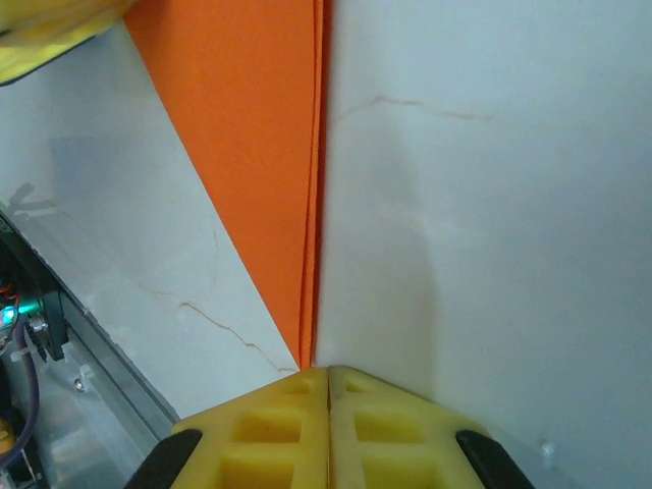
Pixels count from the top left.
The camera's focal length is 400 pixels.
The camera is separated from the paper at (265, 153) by nine centimetres.
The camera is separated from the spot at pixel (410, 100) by six centimetres.
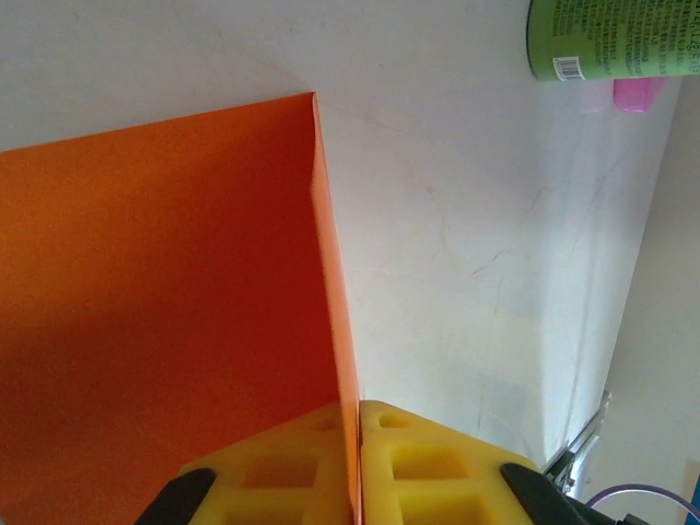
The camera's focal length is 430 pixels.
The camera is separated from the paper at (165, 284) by nine centimetres.
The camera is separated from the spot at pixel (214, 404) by eleven centimetres.
